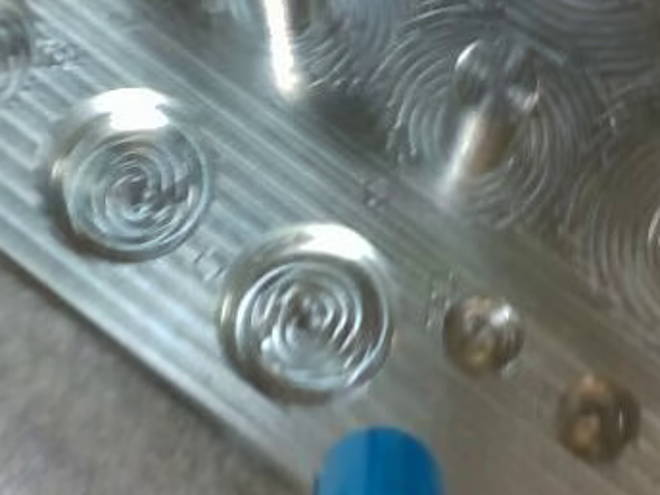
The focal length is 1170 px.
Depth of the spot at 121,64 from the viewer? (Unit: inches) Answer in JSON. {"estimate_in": 10.6}
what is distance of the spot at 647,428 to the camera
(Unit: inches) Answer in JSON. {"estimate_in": 10.0}
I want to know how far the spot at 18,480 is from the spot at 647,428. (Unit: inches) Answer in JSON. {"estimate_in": 6.4}
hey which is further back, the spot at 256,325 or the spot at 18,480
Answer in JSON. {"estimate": "spot at 18,480"}
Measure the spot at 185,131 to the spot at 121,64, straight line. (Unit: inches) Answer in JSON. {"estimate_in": 0.9}
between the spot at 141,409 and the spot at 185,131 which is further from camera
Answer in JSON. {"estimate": "spot at 141,409"}
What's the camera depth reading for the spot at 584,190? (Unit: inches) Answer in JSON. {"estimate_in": 10.4}
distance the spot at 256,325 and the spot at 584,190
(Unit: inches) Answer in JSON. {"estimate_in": 3.1}
